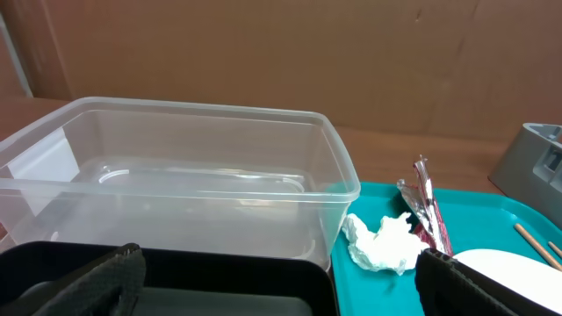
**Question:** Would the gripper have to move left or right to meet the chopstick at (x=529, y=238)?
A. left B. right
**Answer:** B.

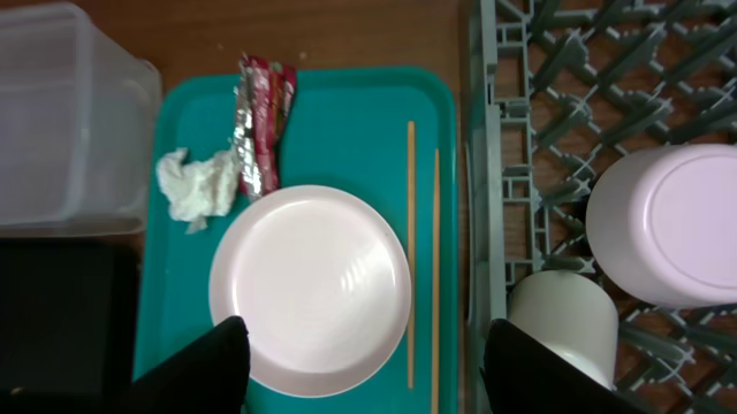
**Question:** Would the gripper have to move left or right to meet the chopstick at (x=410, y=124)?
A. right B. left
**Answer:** A.

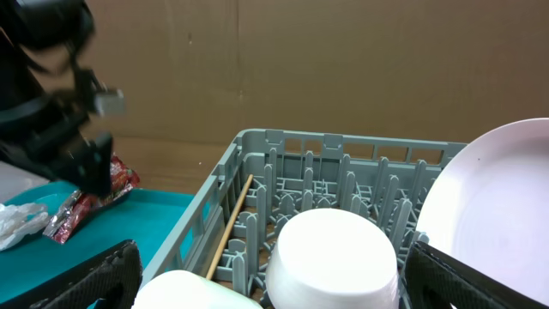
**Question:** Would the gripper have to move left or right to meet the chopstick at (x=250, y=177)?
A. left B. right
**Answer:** A.

